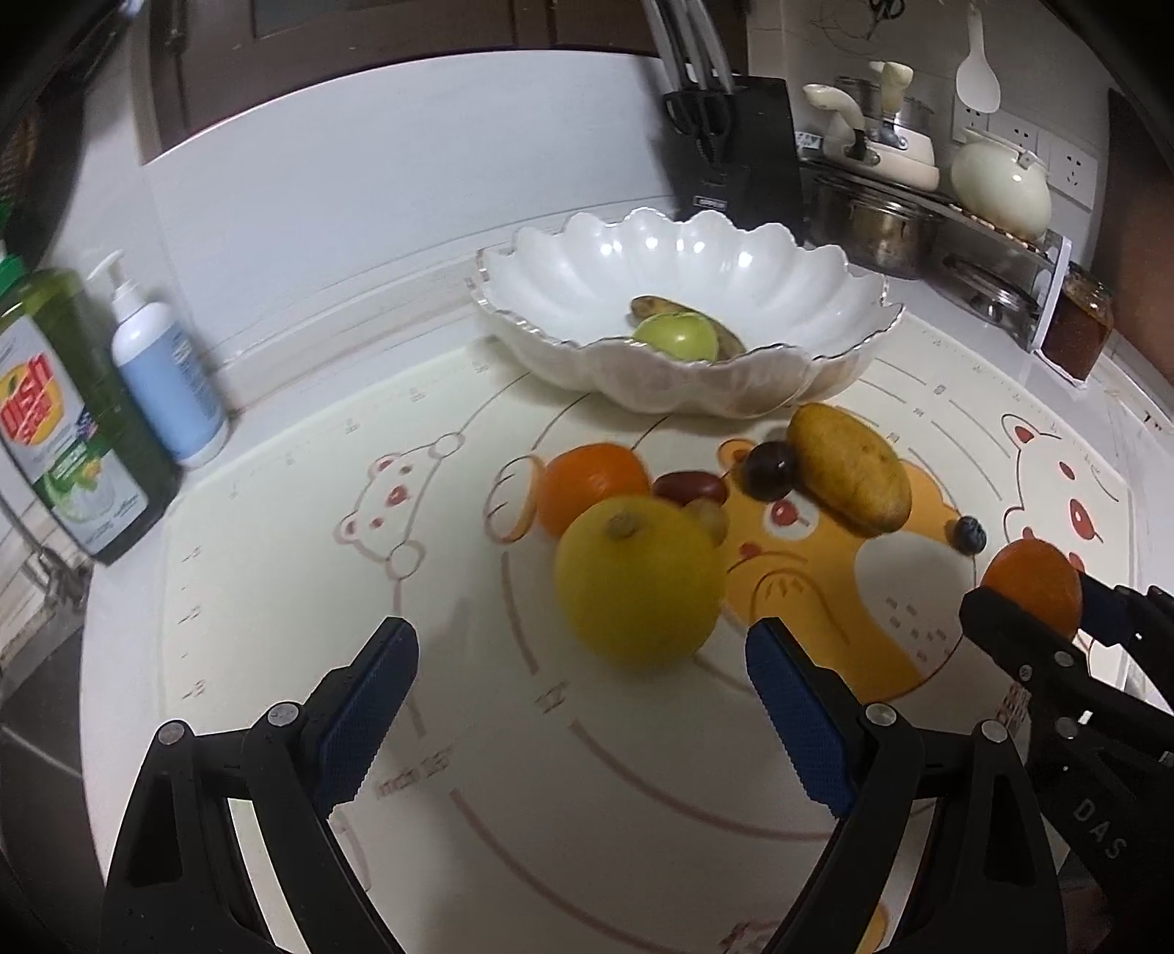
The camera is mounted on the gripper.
Operator: Which of the lemon @ <637, 568> and the scalloped white bowl @ <813, 323> is at the front, depth-wise?
A) the lemon
B) the scalloped white bowl
Robot: A) the lemon
Operator: Looking at the lemon @ <637, 568>, how wide is it?
A) 4.9 centimeters
B) 9.3 centimeters
Robot: A) 4.9 centimeters
Operator: From the lemon @ <637, 568>, how far is the scalloped white bowl @ <813, 323>?
A) 53.7 centimeters
B) 28.1 centimeters
Robot: B) 28.1 centimeters
